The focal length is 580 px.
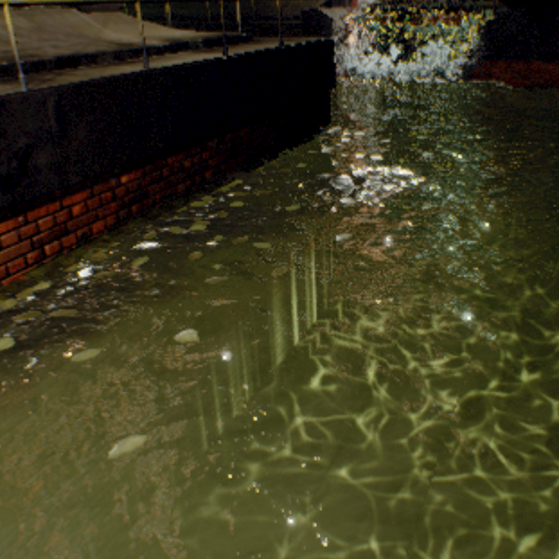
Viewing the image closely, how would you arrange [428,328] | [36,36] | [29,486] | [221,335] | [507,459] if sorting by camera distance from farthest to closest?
[428,328]
[507,459]
[221,335]
[36,36]
[29,486]

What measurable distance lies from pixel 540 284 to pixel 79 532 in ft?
31.7

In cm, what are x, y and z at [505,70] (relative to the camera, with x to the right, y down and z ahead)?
(473, -433, 1135)

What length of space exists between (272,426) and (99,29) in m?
5.19

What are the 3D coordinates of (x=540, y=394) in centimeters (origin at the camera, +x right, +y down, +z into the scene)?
(424, 185, 897)

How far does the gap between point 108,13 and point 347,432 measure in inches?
241

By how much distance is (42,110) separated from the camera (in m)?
4.07

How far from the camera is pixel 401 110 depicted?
12.9m

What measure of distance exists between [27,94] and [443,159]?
10.6 metres

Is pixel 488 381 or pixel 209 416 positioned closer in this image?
pixel 209 416

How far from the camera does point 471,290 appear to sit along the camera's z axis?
11.6 m

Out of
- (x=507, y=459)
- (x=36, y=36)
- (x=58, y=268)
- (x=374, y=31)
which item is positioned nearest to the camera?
(x=58, y=268)

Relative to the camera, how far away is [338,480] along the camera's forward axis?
7.22 metres

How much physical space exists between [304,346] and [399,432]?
1873 millimetres

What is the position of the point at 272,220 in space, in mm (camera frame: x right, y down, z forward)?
(-54, -775, 7458)

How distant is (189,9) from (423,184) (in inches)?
326

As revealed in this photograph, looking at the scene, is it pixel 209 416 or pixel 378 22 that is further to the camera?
pixel 378 22

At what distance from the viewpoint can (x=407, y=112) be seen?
12887 millimetres

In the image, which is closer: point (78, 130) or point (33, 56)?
point (78, 130)

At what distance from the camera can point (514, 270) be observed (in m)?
11.8

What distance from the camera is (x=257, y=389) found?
788 cm

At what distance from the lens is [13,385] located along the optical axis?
4359mm

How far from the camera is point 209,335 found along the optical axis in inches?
259
